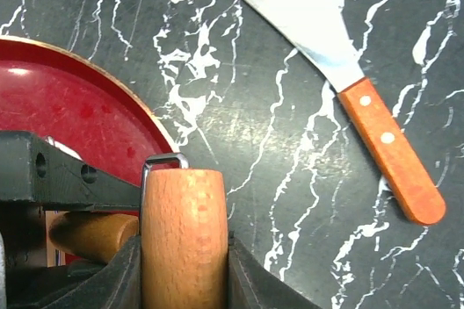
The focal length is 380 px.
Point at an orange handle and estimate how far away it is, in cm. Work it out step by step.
Position in the image: (417, 195)
Edge pixels: (353, 84), (434, 223)
Size in pixels = √((434 - 353)² + (223 - 84)²) = 161 px
Real size ≈ 11.4 cm
Distance from the camera = focal length × real size / size in pixels = 380 × 11.4 / 161 = 26.9 cm
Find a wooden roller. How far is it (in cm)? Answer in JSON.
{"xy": [184, 219], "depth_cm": 12.1}
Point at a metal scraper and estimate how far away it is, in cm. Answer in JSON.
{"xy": [299, 6], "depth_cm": 27.4}
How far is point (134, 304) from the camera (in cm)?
10.7
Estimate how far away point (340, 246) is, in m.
0.289
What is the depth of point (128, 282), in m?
0.098
